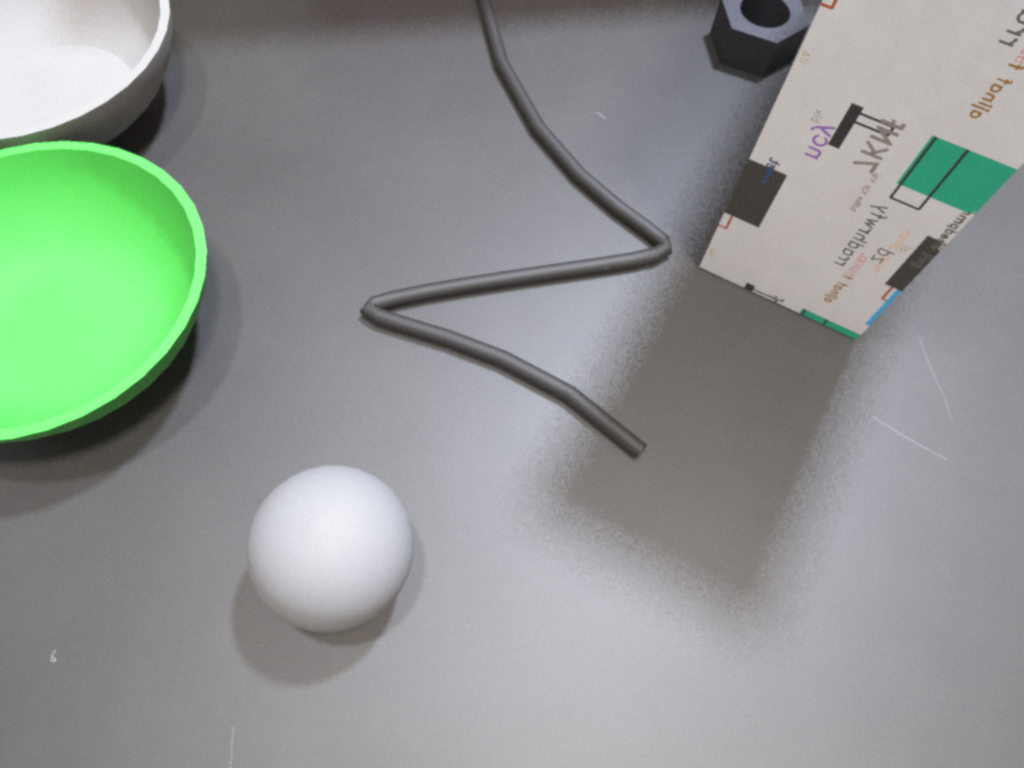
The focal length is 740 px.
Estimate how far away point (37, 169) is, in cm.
23.9
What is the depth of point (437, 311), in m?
0.252
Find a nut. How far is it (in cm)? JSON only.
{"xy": [754, 41], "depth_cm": 29.3}
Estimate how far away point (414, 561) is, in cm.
21.5
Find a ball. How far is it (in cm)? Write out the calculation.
Location: (329, 549)
Endpoints: (291, 624), (367, 473)
Size in the image = √((367 - 291)² + (624 - 473)²) = 169 px
True size ≈ 4.0 cm
Distance = focal length × true size / size in the image = 740 × 4.0 / 169 = 17.5 cm
